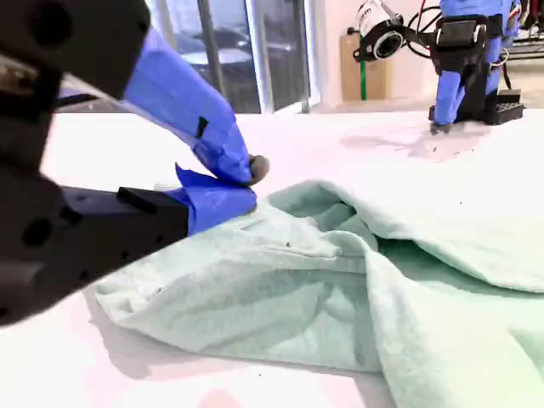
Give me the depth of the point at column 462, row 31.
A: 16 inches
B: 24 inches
A

